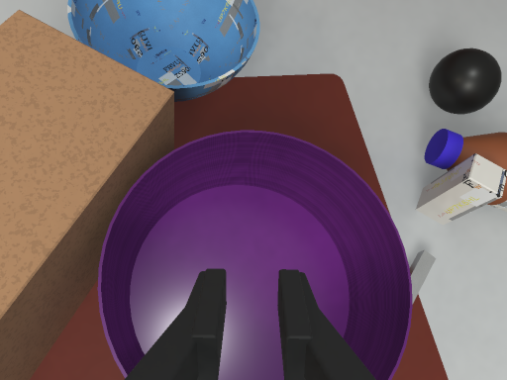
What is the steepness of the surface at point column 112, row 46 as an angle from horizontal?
53°.
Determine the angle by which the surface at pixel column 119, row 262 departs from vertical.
7°.
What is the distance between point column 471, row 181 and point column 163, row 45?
26.0 centimetres.
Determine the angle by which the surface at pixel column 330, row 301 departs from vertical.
90°.
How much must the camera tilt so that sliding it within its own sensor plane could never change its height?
26°.
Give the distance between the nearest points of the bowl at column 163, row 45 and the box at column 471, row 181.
16.8 centimetres.
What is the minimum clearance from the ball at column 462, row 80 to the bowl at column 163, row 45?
16.9 centimetres.
